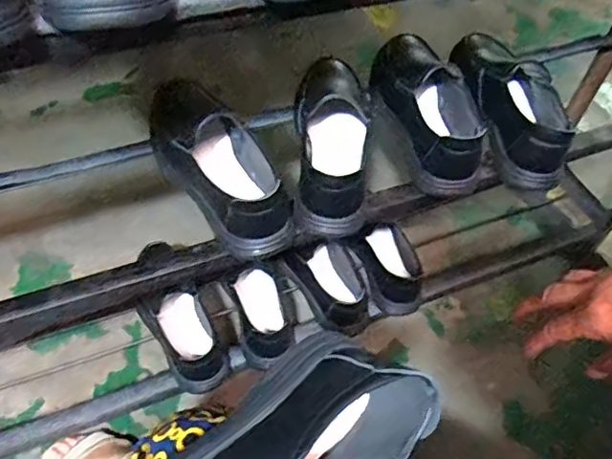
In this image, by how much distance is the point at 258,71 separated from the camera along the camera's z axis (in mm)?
1435

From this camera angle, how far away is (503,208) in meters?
1.180

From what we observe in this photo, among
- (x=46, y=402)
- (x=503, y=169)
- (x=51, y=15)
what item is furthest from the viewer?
(x=46, y=402)

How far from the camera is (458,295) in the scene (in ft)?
3.502

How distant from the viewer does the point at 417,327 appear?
1036mm

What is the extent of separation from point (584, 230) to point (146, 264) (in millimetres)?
904

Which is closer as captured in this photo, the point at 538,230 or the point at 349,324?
the point at 349,324

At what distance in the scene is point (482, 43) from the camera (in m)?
0.866

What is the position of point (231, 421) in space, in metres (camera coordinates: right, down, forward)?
(-0.050, 0.128, 0.374)

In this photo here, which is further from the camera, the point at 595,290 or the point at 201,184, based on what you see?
the point at 201,184

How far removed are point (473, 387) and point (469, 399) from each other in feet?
0.083

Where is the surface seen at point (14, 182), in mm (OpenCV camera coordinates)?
(-344, -56, 661)

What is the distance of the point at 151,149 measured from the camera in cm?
68.6

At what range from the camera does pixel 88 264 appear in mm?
1057

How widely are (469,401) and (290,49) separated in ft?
3.049

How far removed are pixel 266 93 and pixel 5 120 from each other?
2.035 ft

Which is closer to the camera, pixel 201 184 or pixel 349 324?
pixel 201 184

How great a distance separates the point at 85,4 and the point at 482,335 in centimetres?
90.2

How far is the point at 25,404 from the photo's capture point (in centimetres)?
90.1

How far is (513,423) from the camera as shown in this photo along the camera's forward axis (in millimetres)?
920

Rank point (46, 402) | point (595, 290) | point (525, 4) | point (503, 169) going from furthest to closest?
1. point (525, 4)
2. point (46, 402)
3. point (503, 169)
4. point (595, 290)

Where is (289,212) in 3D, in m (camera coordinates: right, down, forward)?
(-0.019, -0.019, 0.631)

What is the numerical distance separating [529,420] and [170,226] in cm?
72.8
